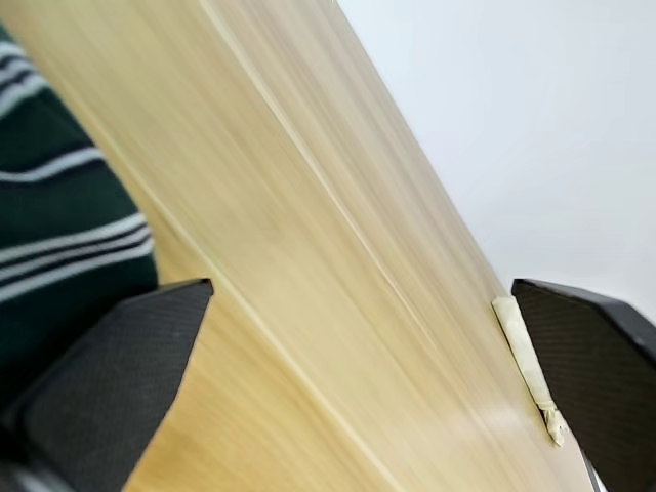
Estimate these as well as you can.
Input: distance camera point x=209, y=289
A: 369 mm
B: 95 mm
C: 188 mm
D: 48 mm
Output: B
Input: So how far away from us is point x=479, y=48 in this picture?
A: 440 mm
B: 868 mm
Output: A
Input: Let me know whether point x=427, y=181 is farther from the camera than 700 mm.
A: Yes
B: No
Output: B
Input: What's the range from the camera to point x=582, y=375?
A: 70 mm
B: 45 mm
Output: A
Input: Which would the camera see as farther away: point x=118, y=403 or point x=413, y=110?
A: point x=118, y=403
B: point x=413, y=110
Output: B
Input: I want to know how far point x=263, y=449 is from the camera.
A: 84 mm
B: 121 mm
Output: B
